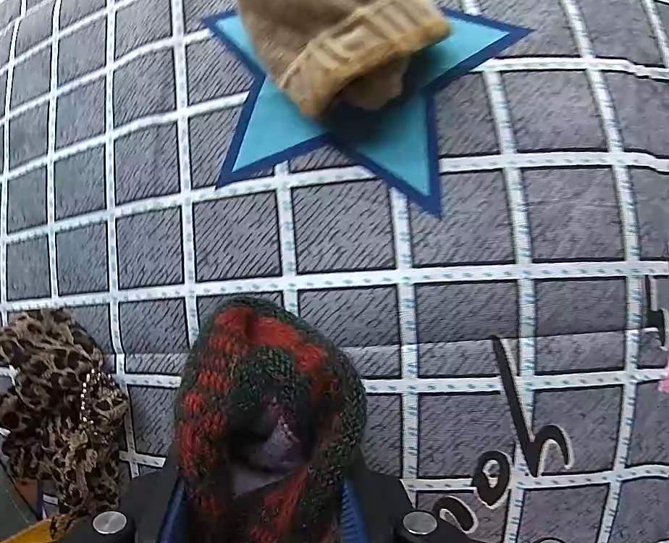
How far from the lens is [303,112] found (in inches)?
6.54

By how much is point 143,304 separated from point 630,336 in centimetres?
19.5

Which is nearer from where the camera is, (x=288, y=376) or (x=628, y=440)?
(x=288, y=376)

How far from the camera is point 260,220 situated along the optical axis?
0.169 meters

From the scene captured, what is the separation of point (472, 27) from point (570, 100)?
0.046 metres

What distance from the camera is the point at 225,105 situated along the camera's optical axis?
0.174 metres

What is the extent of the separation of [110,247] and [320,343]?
0.433 feet

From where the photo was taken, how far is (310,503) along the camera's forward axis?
0.289 ft

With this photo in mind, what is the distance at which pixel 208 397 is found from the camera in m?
0.086

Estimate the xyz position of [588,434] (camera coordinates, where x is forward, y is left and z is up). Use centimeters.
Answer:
(13.7, -9.6, -5.5)

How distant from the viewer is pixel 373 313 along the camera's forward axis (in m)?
0.157

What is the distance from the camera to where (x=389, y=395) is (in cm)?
15.5

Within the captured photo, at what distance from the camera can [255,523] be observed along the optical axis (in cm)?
8.6

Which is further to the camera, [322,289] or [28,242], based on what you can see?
[28,242]

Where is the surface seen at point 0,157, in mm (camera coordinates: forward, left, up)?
(206, 194, 76)

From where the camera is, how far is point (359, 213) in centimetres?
16.1

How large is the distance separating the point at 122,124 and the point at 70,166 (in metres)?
0.038

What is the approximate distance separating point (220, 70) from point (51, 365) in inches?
5.59

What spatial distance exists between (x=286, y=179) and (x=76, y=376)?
0.116 m

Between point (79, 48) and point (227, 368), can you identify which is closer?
point (227, 368)

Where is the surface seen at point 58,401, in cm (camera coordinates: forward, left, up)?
(15.7, 11.6, -5.4)

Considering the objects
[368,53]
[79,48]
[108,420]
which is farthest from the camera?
[79,48]

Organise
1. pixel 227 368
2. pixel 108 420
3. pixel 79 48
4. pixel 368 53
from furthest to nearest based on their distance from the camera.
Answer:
1. pixel 79 48
2. pixel 108 420
3. pixel 368 53
4. pixel 227 368
